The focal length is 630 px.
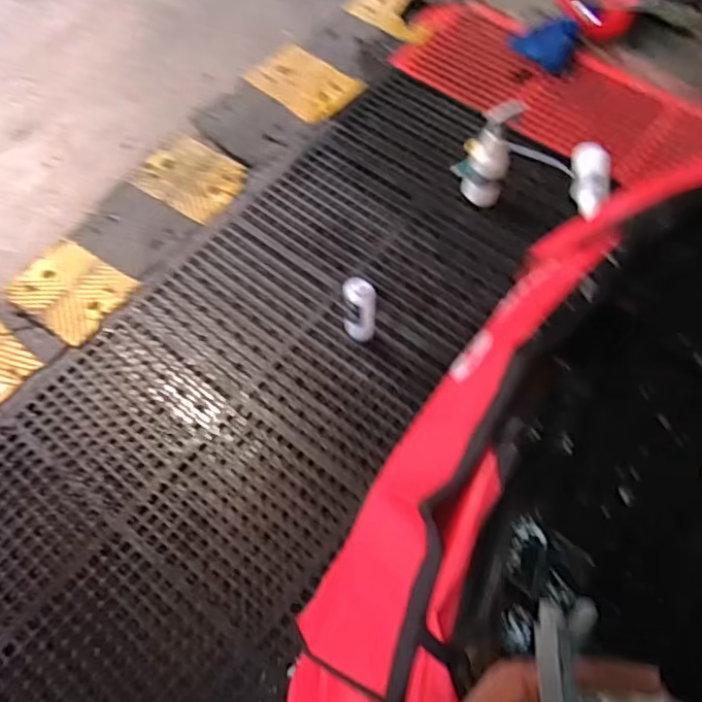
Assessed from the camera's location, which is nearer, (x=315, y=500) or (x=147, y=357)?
(x=315, y=500)

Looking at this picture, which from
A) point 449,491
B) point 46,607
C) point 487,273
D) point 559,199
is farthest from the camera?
point 559,199

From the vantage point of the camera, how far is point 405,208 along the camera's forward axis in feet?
5.86

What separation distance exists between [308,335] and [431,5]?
1294 millimetres

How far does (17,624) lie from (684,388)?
4.264ft

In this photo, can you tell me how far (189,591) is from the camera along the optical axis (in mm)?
1311

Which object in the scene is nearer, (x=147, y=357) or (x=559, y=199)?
(x=147, y=357)

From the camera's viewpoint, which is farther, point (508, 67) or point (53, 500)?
point (508, 67)

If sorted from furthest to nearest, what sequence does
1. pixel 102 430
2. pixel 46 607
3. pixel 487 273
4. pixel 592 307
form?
pixel 487 273 > pixel 102 430 > pixel 46 607 > pixel 592 307

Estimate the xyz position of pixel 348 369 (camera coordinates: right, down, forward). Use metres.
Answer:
(-0.006, 0.045, 1.547)

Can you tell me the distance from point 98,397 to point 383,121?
1151 millimetres

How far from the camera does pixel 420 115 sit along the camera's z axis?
192.7 centimetres

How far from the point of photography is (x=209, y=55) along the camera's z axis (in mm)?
2068

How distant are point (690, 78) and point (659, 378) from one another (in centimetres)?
175.2

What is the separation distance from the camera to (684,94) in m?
2.05

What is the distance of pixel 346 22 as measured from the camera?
7.003 feet

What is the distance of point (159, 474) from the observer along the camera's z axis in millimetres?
1427

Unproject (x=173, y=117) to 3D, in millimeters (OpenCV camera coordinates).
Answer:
(-555, -731, 1949)

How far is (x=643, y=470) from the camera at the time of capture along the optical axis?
70.7cm

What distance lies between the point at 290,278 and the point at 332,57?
33.63 inches

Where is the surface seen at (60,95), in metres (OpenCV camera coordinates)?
(-0.932, -0.819, 1.984)

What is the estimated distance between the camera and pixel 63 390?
1.52 metres

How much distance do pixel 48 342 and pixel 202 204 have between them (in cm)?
55.5
